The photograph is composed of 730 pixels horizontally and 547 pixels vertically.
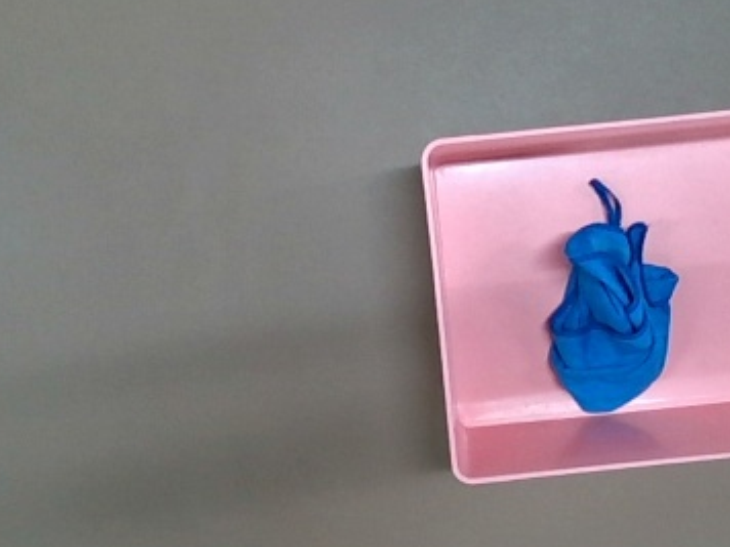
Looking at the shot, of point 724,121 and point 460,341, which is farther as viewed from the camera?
point 460,341

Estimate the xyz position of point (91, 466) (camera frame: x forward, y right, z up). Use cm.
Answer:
(65.9, -22.7, -16.1)

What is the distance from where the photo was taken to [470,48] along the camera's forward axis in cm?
60.4

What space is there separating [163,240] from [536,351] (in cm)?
30.8

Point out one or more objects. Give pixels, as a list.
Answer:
- pink bin [663,132]

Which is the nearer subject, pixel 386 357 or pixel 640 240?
pixel 640 240

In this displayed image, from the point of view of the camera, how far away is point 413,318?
2.061 ft

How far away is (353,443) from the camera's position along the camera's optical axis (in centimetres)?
64.3

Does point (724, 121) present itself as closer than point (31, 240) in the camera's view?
Yes

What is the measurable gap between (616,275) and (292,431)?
283mm

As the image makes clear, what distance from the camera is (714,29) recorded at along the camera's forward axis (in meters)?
0.590

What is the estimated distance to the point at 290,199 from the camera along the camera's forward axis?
2.052ft

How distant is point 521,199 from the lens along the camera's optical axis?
615 millimetres

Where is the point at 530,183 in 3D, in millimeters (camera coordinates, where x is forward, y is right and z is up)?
(613, 128, 69)

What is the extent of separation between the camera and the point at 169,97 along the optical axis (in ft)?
2.045

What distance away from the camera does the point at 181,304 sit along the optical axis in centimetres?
64.0

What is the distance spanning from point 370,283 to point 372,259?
19 mm

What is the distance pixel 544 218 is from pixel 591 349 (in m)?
0.108
